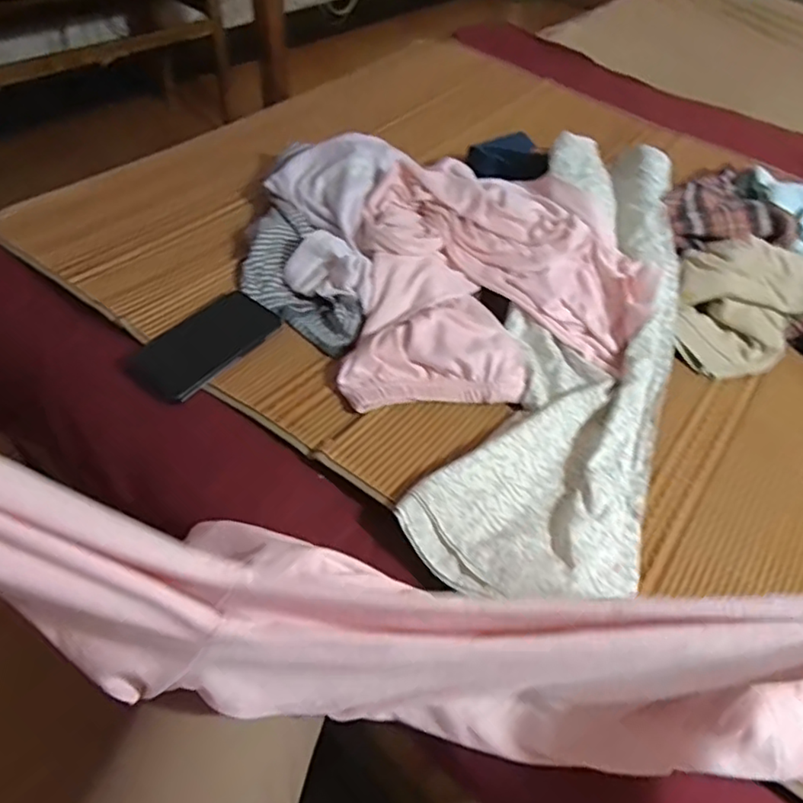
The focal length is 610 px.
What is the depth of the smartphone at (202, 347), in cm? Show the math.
Edge pixels: (144, 388), (258, 303)
True size parallel to the image plane ≈ 15.6 cm
Size in pixels = sqrt((258 - 144)^2 + (388 - 303)^2) = 142 px
Distance = focal length * true size / size in pixels = 610 * 15.6 / 142 = 67.0 cm
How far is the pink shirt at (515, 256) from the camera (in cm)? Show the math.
Edge pixels: (369, 283), (654, 283)
True size parallel to the image plane ≈ 33.4 cm
Size in pixels = 654 - 369 = 285 px
Distance = focal length * true size / size in pixels = 610 * 33.4 / 285 = 71.5 cm
